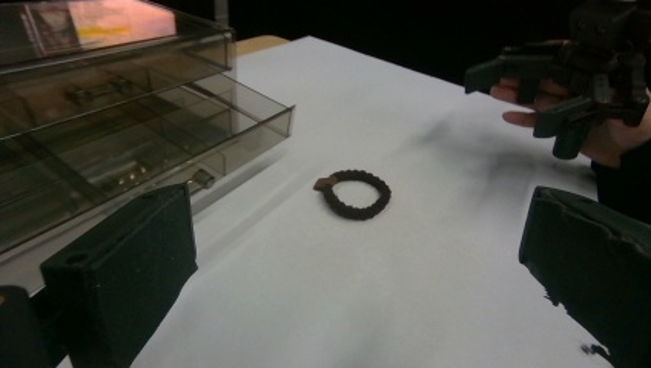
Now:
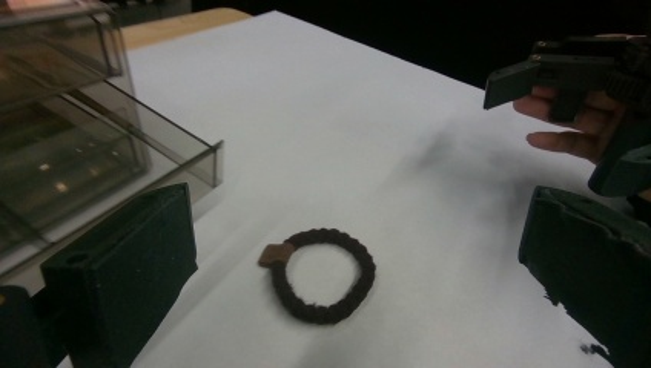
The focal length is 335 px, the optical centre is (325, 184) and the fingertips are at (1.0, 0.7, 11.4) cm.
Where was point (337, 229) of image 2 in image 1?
[364, 170]
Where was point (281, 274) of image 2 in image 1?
[329, 191]
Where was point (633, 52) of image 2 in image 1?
[563, 51]
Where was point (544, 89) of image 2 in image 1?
[510, 80]
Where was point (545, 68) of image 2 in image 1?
[509, 64]
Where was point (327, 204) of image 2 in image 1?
[357, 159]
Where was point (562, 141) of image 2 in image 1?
[529, 119]
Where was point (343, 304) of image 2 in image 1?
[370, 209]
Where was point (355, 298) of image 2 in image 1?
[378, 206]
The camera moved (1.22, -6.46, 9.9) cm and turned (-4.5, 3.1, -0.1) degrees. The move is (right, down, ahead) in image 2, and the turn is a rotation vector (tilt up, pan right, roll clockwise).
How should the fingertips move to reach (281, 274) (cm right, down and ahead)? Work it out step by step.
In image 1: (329, 191)
Lens distortion: small
Corrected for the turn = (329, 191) rotated by (4.5, -3.1, 0.1) degrees = (311, 165)
Shift in y = 165 − 274 = -109 px
Pixels from centre = 165 − 184 = -19 px
Depth = (focal length × move down − pixels from centre × move ahead) ÷ shift = (335 × (-6.46) − (-19) × 9.9) ÷ (-109) = (-2164.1 − (-188.1)) ÷ (-109) = -1976 ÷ (-109) = 18.1 cm
Right of the camera = (x − centre x) × depth ÷ focal length = (281 − 325) × 18.1 ÷ 335 = -2.4 cm
Down from the camera = (y − centre y) × depth ÷ focal length = (274 − 184) × 18.1 ÷ 335 = 4.9 cm
Offset = (right, down, depth) − fingertips = (-2.4, 4.9, 18.1) − (1.0, 0.7, 11.4) = (-3.4, 4.2, 6.7) cm
Is that point where the fingertips would close? no
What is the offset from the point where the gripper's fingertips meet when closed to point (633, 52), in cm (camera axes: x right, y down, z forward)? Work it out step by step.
In image 1: (563, 51)
Lens distortion: small
Corrected for the turn = (563, 51) rotated by (4.5, -3.1, 0.1) degrees = (544, 25)
Shift in x = 544 − 633 = -89 px
Pixels from centre = 544 − 325 = 219 px
Depth = (focal length × move right − pixels from centre × move ahead) ÷ shift = (335 × 1.22 − 219 × 9.9) ÷ (-89) = (408.7 − 2168.1) ÷ (-89) = -1759.4 ÷ (-89) = 19.8 cm
Right of the camera ≈ 18.4 cm
Down from the camera ≈ -7.9 cm
Offset = (right, down, depth) − fingertips = (18.4, -7.9, 19.8) − (1.0, 0.7, 11.4) = (17.4, -8.6, 8.4) cm
Is that point where the fingertips would close? no
